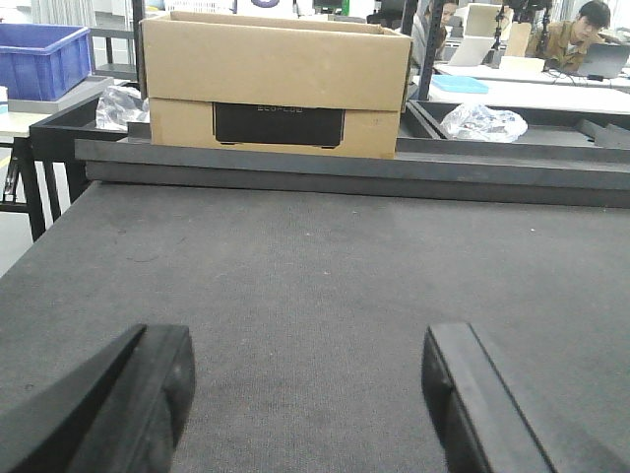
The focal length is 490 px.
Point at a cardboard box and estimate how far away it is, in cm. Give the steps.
Location: (237, 83)
Edge pixels: (147, 76), (403, 93)
Span in pixels = √((403 - 147)² + (93 - 76)²) = 257 px
True span ≈ 45.3 cm
Depth = focal length × true span / span in pixels = 490 × 45.3 / 257 = 86.4 cm
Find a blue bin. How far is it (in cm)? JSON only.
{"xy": [44, 58], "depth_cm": 137.0}
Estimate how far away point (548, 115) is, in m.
1.924
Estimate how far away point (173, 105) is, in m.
0.872
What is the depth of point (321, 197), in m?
0.921
